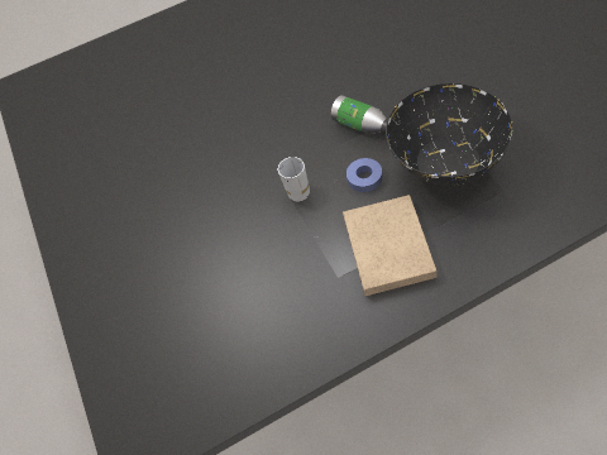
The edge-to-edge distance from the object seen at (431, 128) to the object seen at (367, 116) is 1.4 inches.
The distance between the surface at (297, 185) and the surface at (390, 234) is 7.8 inches.
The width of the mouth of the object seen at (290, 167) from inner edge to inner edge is 1.9 inches.
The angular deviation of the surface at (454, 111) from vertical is 33°.
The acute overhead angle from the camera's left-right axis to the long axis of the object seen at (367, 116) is 35°.
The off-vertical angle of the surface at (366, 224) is 90°.
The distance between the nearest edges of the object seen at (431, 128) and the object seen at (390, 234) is 1.4 inches.
